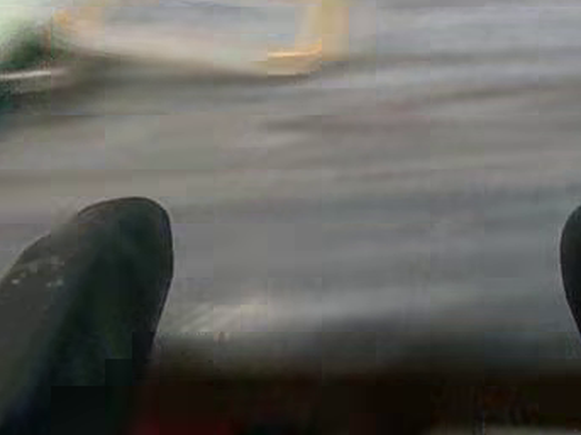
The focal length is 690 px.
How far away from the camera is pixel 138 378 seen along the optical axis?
0.091m

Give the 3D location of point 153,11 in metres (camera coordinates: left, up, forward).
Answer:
(0.060, 0.091, 0.304)

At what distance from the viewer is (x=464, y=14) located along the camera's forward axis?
0.327 meters

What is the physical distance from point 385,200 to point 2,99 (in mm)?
159

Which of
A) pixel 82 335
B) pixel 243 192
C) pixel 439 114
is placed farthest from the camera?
pixel 439 114

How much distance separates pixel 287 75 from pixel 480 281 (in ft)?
0.449

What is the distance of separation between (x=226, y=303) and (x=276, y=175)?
0.059 metres

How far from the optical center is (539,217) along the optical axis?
0.623ft

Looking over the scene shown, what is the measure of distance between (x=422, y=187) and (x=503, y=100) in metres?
0.068

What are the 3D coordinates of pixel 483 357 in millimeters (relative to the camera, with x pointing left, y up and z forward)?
(-44, -32, 155)

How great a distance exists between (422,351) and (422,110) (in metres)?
0.115

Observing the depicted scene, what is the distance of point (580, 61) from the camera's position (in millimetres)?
276

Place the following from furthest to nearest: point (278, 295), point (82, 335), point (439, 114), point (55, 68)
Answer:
point (55, 68) > point (439, 114) > point (278, 295) > point (82, 335)

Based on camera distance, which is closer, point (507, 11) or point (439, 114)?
point (439, 114)

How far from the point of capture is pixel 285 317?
0.538 feet

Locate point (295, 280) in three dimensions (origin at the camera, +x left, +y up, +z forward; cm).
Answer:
(-0.2, -1.6, 17.4)

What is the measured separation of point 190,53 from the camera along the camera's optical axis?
0.914 ft

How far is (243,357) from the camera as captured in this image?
15.9cm

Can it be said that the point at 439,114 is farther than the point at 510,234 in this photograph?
Yes

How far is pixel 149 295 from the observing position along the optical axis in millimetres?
95

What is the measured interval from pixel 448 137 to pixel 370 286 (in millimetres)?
81

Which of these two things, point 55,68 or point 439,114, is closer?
point 439,114

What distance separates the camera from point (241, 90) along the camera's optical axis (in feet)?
0.870
